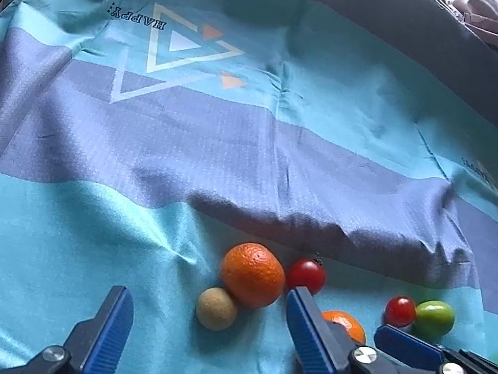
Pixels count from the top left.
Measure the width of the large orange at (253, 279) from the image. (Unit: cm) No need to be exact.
Width-wise, the large orange at (253, 279) comes in at 4 centimeters.
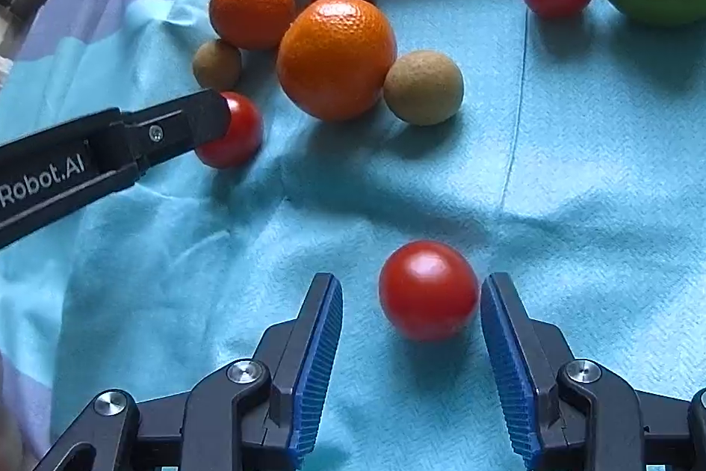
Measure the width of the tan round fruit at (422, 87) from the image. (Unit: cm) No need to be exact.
Width-wise, the tan round fruit at (422, 87) comes in at 3 centimeters.
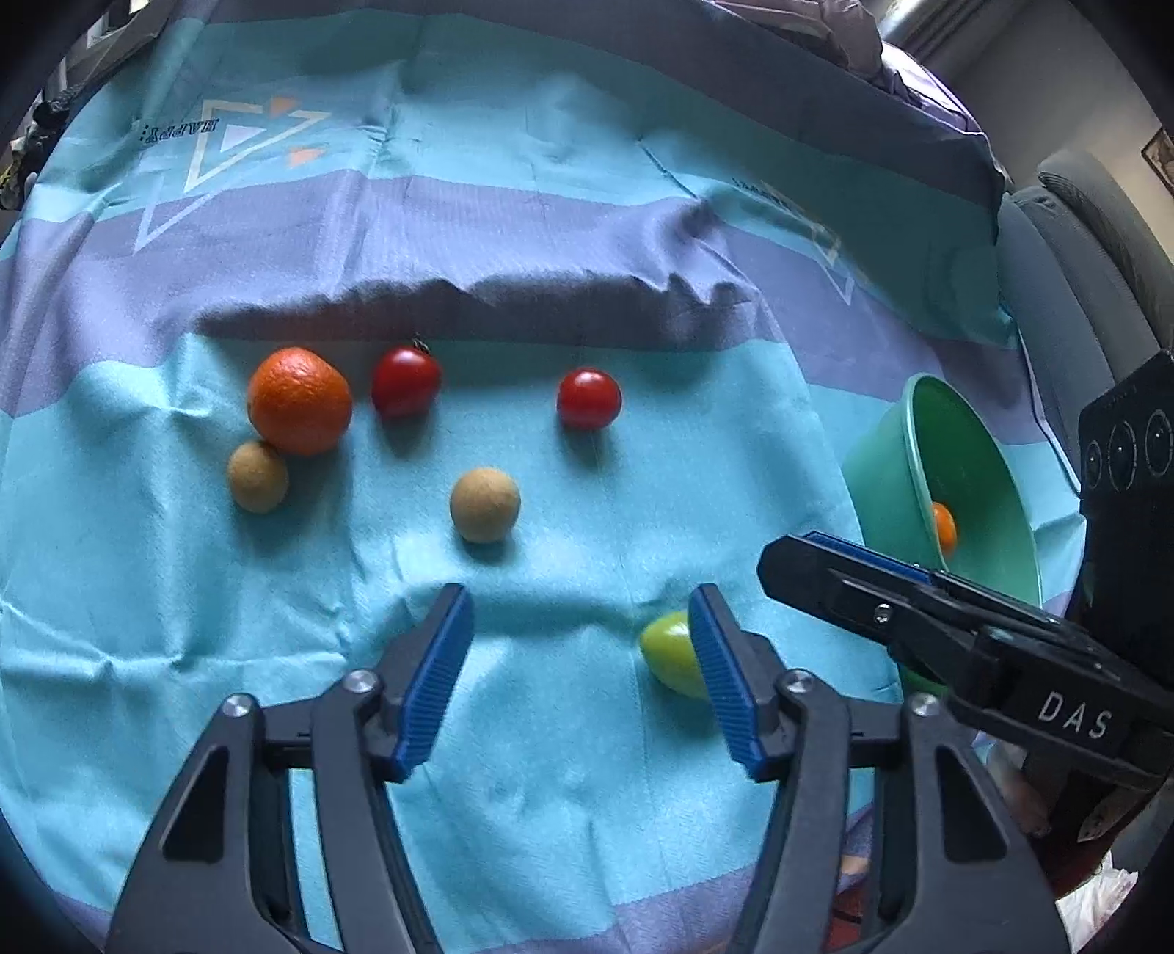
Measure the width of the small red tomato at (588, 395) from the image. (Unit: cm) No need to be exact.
Width-wise, the small red tomato at (588, 395) comes in at 3 centimeters.
